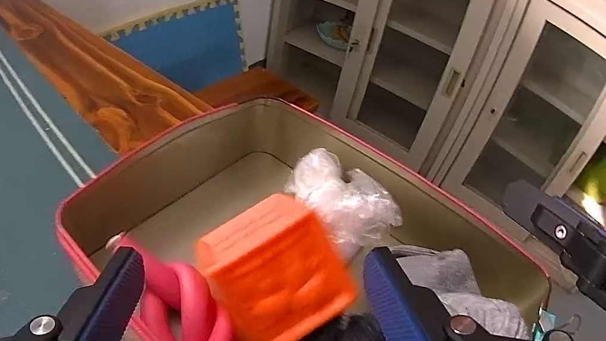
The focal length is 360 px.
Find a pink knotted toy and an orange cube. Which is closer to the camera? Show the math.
Pink knotted toy: at (176, 286), depth ≈ 17.3 cm
Orange cube: at (275, 270), depth ≈ 14.1 cm
Compare the depths: 14.1 < 17.3
Closer to the camera: orange cube
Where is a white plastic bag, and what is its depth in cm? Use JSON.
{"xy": [357, 209], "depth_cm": 19.3}
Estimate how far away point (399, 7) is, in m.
1.279
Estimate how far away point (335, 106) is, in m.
1.424
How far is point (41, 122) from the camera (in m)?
0.293
